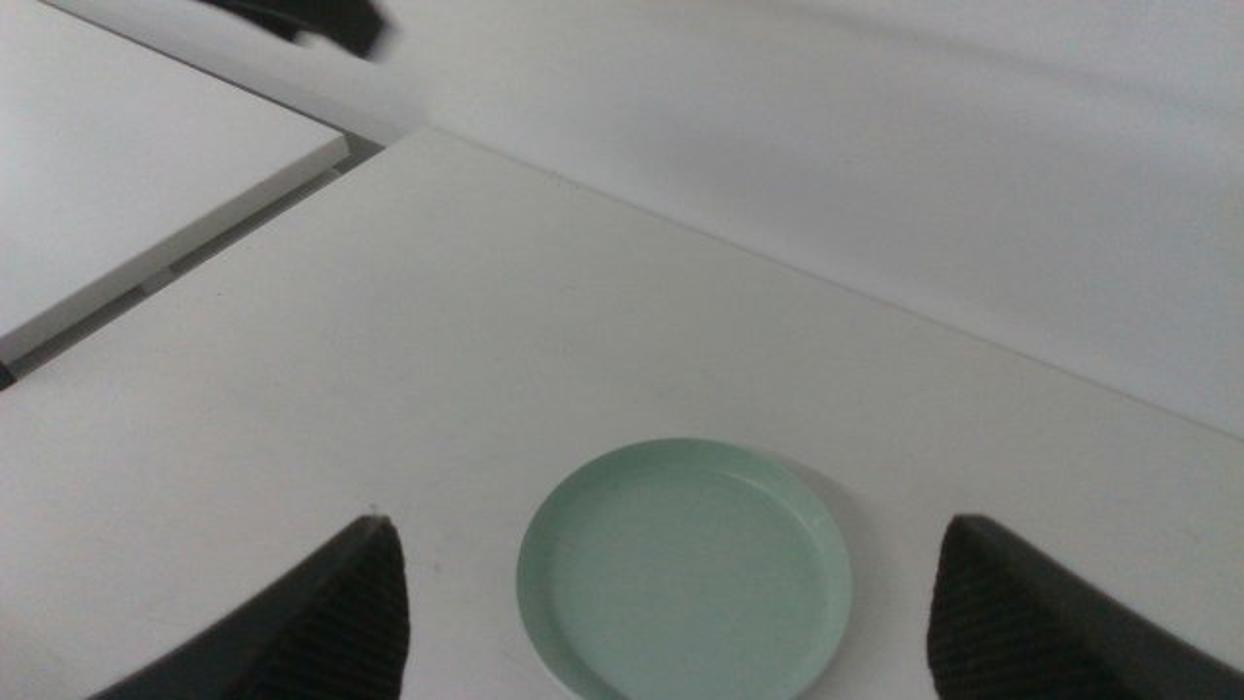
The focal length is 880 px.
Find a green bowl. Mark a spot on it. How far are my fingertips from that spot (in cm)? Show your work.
Where the fingertips would meet: pixel (671, 583), depth ~ 11.9 cm
Green bowl: pixel (685, 574), depth ~ 51.5 cm
Ahead = object depth - fingertip depth = 51.5 - 11.9 = 39.6 cm
Right of the fingertips ~ 3.0 cm
Down from the fingertips ~ 10.1 cm
Total distance = sqrt(ahead**2 + right**2 + down**2) = sqrt(39.6**2 + 3.0**2 + 10.1**2) = 41.0 cm
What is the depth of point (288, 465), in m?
0.586
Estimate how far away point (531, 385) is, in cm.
62.5
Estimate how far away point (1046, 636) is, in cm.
9.0
